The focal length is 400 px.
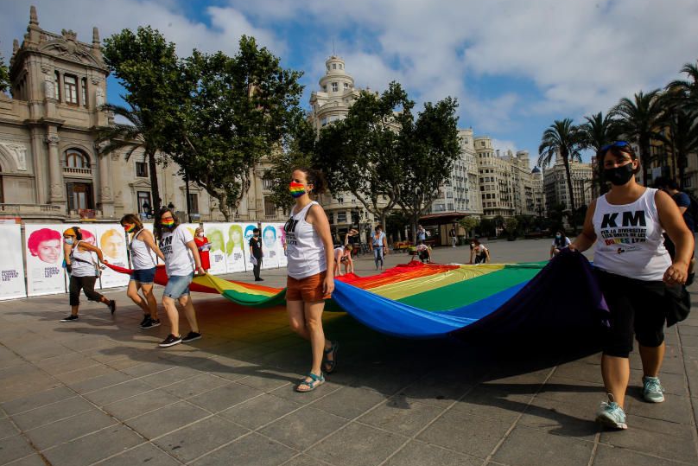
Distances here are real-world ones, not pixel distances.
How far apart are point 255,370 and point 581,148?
3531 centimetres

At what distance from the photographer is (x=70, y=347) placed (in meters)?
5.63

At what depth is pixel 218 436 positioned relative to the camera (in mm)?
2614

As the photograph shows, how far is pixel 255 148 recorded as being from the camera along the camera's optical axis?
68.9ft

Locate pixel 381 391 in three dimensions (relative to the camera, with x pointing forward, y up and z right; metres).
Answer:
(3.14, -1.28, 0.27)

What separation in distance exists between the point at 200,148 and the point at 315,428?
1997cm

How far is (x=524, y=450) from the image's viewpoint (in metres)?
2.08

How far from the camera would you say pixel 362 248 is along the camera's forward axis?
3275 cm

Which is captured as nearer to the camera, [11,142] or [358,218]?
[11,142]

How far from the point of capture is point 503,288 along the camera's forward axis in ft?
15.7

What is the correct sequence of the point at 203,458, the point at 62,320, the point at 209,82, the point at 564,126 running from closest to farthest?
the point at 203,458
the point at 62,320
the point at 209,82
the point at 564,126

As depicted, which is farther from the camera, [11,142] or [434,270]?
[11,142]

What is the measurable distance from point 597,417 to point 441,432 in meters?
0.93

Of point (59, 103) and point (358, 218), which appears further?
point (358, 218)

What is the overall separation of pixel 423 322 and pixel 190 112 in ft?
63.8

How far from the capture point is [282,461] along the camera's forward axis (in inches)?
87.7

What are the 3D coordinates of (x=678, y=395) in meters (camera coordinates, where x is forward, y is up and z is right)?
(2.57, -1.14, 2.31)

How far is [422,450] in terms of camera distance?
2197 millimetres

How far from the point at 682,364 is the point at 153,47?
23262 mm

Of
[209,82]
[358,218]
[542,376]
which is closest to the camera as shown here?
[542,376]

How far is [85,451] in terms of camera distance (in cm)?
256

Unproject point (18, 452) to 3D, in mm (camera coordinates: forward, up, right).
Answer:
(2641, -1412, -2108)

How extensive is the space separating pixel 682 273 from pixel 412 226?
32.8m
